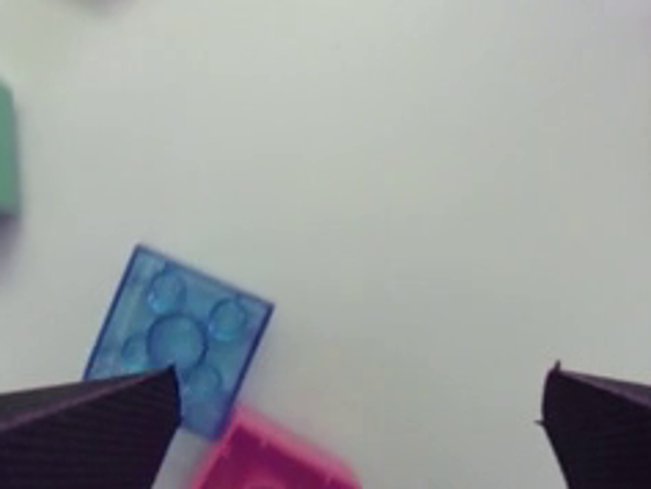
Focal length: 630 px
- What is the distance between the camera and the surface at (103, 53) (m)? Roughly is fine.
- ~0.15m
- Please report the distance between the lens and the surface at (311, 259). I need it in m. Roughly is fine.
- ~0.15m
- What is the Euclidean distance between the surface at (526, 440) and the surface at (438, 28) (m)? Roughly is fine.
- ~0.11m
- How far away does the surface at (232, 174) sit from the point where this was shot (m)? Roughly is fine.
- ~0.15m
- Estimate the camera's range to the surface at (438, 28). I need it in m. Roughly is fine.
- ~0.16m
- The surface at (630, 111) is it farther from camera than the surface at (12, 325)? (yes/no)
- yes
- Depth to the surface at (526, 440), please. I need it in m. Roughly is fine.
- ~0.15m
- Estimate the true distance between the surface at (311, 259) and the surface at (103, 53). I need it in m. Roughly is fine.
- ~0.07m
